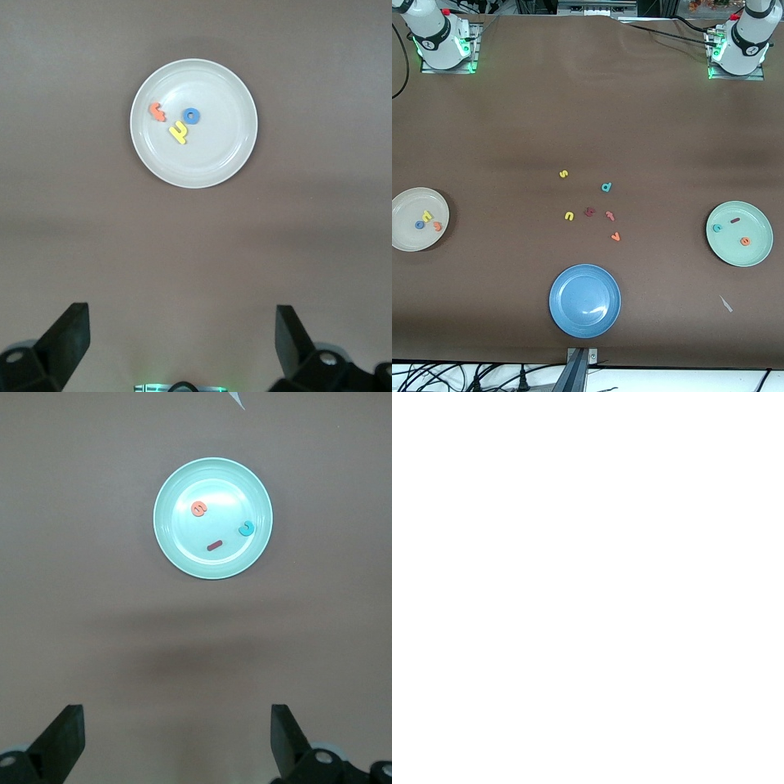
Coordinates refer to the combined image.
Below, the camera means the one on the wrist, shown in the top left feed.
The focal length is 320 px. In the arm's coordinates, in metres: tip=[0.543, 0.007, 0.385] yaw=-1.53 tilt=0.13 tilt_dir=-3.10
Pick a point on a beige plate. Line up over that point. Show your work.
Beige plate: at (221, 166)
Where the gripper would land: (197, 176)
Error right in the image ~ 0.040 m
Error up in the image ~ 0.015 m
Image right, in the arm's axes = (cos(yaw), sin(yaw)) = (cos(-1.53), sin(-1.53)) = (0.041, -0.999)
Image up, in the arm's axes = (-sin(yaw), cos(yaw)) = (0.999, 0.041)
Move = error right * image right + error up * image up = 0.040 * (0.041, -0.999) + 0.015 * (0.999, 0.041) = (0.017, -0.039) m
Goal = tip + move = (0.543, 0.007) + (0.017, -0.039) = (0.560, -0.032) m
Distance to move = sqrt(0.017**2 + (-0.039)**2) = 0.043 m
Lined up before the move (within 0.02 m)? 0.043 >= 0.02, so no
